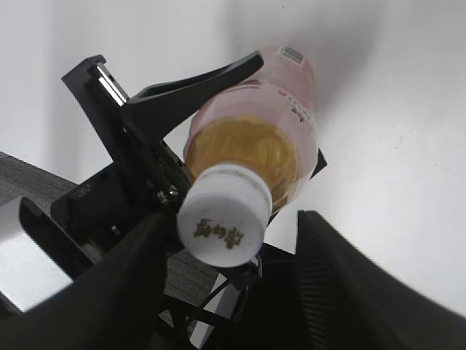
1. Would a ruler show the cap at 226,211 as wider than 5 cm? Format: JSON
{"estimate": false}
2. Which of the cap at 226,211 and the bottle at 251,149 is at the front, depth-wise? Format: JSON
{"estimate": "cap"}
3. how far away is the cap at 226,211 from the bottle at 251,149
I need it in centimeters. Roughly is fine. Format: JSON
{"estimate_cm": 3}
